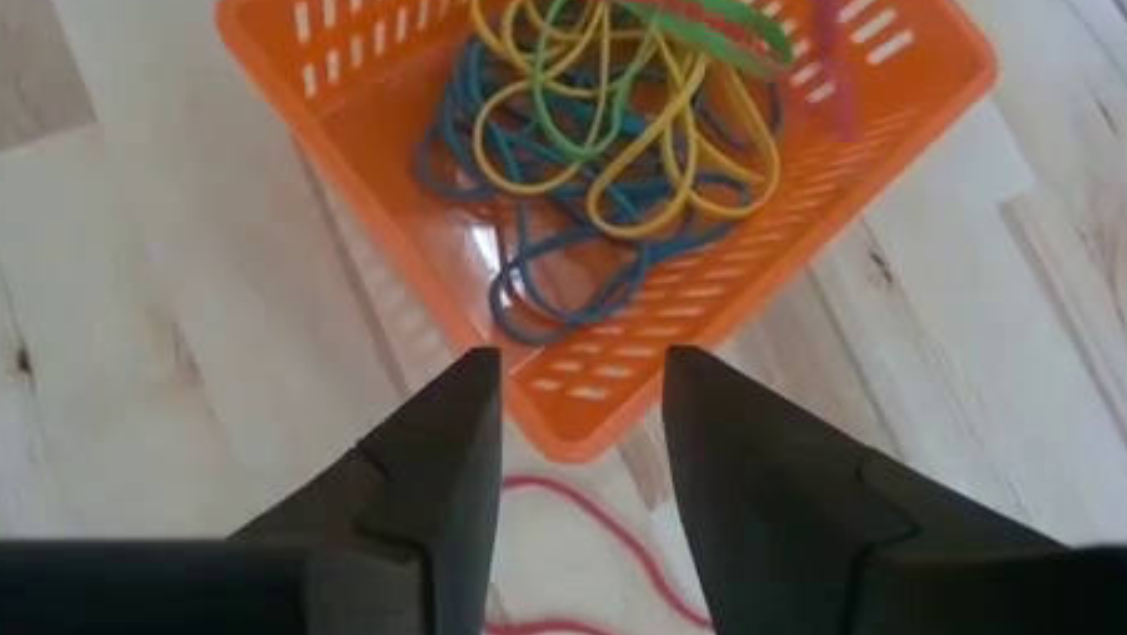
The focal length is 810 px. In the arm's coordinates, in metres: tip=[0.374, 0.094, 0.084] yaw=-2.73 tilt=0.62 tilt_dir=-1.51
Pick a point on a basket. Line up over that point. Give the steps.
Basket: pixel (341, 21)
Going straight down, the gripper lands at: (453, 395)
Gap right in the picture ~ -0.034 m
Gap up in the picture ~ 0.082 m
Picture right, in the arm's axes = (cos(yaw), sin(yaw)) = (cos(-2.73), sin(-2.73)) = (-0.916, -0.400)
Picture up, in the arm's axes = (-sin(yaw), cos(yaw)) = (0.400, -0.916)
Move = gap right * picture right + gap up * picture up = -0.034 * (-0.916, -0.400) + 0.082 * (0.400, -0.916) = (0.064, -0.062) m
New position = tip + move = (0.374, 0.094) + (0.064, -0.062) = (0.438, 0.032) m
Distance to move = sqrt(0.064**2 + (-0.062)**2) = 0.089 m
Lined up to begin with (within 0.02 m)? 0.089 >= 0.02, so no
